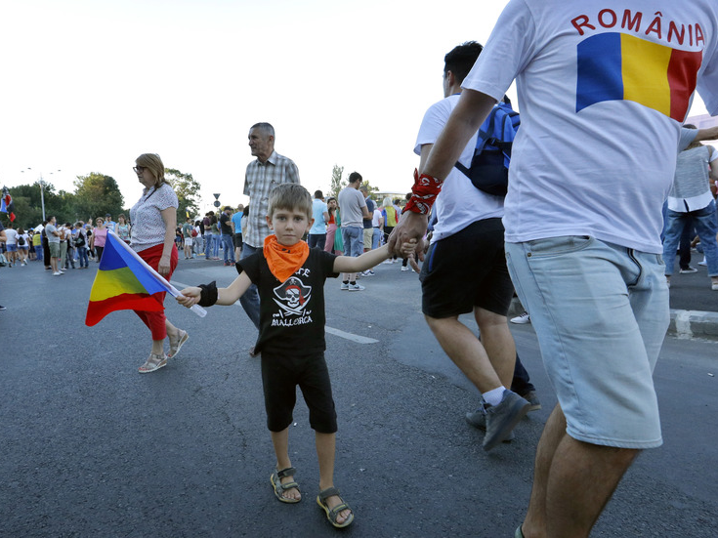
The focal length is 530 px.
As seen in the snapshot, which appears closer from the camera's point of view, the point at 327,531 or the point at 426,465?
the point at 327,531

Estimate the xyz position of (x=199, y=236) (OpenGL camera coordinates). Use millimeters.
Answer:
(-7757, 1573, -25907)

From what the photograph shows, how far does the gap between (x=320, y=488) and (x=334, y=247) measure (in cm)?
1130

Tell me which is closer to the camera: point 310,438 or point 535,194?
point 535,194

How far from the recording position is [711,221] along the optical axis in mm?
6703

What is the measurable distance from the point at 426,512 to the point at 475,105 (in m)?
1.58

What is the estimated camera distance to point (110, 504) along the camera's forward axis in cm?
229

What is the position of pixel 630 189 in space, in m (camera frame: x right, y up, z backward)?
(0.76, 0.22, -1.46)

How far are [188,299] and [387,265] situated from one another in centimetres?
1324

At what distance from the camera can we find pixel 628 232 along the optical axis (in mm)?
1460

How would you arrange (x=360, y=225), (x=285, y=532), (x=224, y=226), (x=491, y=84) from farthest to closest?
(x=224, y=226)
(x=360, y=225)
(x=285, y=532)
(x=491, y=84)

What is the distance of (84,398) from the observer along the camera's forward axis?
3.74 m

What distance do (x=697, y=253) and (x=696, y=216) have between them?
791 centimetres

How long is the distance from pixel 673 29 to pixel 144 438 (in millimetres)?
3065

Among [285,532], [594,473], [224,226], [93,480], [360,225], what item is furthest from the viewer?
[224,226]

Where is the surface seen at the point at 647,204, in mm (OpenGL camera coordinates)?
(829, 186, -1494)

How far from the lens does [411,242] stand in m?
2.14

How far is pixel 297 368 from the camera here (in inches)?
87.3

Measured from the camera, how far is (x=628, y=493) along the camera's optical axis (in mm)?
2216

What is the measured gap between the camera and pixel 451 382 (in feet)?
12.5

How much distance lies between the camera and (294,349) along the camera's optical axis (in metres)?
2.24

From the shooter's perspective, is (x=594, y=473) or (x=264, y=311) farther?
(x=264, y=311)

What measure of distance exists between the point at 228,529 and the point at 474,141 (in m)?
2.10
